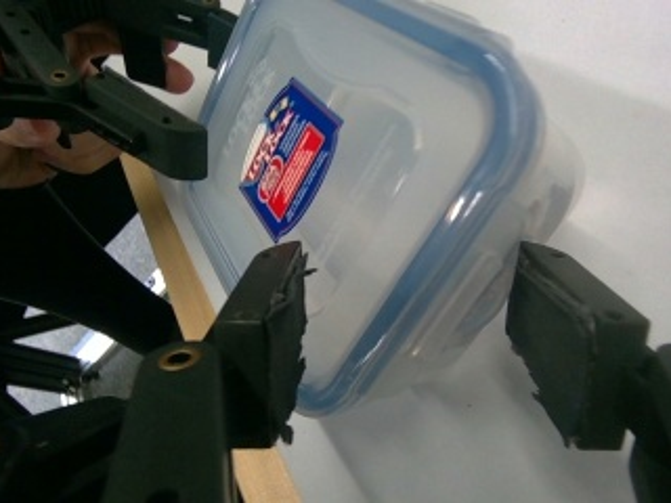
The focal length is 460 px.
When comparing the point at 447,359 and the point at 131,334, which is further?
the point at 131,334

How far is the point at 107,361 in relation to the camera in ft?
4.02

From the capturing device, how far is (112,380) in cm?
118.4

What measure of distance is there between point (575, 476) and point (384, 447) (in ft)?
0.18

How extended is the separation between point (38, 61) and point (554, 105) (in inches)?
6.75

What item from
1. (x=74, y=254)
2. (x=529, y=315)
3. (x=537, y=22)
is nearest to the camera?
(x=529, y=315)

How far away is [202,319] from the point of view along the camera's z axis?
0.23 m

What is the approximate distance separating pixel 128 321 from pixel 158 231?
0.824 feet

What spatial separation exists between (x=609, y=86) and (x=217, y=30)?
0.15 m

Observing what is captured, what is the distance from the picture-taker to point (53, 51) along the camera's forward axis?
15.5cm

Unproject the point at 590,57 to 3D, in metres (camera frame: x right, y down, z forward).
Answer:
(0.091, -0.069, 0.156)

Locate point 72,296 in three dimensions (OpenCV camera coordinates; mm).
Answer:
(-247, 43, 447)

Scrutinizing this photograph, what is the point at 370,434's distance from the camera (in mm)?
144

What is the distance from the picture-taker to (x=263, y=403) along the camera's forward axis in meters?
0.07

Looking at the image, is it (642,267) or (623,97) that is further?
(623,97)

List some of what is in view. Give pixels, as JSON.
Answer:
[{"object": "container", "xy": [386, 179]}]

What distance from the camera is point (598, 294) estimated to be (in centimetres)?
7.2

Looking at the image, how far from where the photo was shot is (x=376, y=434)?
0.14 metres
